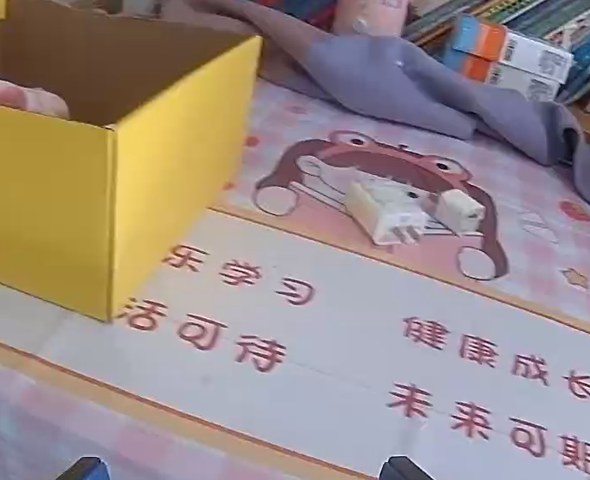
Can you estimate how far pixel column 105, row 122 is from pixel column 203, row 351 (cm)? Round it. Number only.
26

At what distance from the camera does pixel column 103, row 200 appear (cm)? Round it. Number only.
30

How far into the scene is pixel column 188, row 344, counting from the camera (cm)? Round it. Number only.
34

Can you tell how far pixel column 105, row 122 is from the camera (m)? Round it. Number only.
0.52

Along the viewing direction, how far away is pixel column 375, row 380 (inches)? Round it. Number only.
14

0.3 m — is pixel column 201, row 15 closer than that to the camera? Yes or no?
no

